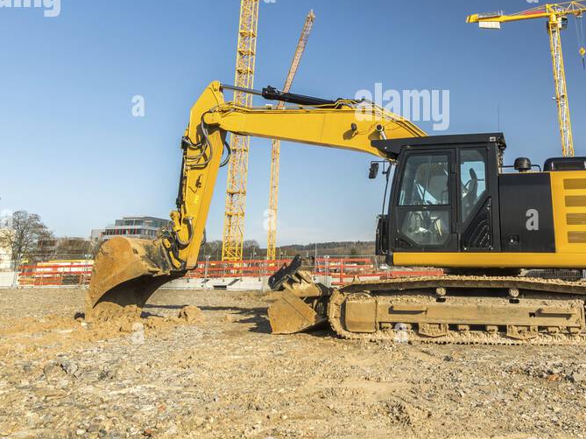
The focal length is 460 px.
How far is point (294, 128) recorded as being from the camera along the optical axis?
10.0 metres

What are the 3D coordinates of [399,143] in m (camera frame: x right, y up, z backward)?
(1.97, 1.38, -8.21)

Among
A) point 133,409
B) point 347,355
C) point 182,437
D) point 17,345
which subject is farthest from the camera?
point 17,345

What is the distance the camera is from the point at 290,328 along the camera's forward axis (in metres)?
9.50

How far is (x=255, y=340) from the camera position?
896 cm

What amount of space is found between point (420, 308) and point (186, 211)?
5.37 metres

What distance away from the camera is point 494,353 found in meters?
6.82

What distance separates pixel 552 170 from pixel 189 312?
8642mm

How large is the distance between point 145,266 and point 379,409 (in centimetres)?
657

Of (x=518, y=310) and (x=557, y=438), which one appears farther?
(x=518, y=310)

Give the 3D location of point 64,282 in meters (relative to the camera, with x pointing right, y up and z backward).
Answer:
(-13.37, -3.42, -33.70)

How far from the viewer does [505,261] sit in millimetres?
7344

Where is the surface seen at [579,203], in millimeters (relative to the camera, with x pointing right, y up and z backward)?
(4753, 219, -6954)

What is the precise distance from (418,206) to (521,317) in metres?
2.49

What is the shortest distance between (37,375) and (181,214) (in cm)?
432

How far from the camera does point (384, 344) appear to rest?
8.04 m

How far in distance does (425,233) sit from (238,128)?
485 cm

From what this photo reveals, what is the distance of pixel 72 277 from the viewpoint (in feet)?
110

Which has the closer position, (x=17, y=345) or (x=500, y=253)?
(x=500, y=253)

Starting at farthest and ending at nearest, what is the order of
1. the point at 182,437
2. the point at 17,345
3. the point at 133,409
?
the point at 17,345, the point at 133,409, the point at 182,437

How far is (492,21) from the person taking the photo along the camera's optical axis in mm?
47581

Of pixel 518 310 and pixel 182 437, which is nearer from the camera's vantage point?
pixel 182 437

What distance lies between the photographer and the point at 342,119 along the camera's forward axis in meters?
9.48
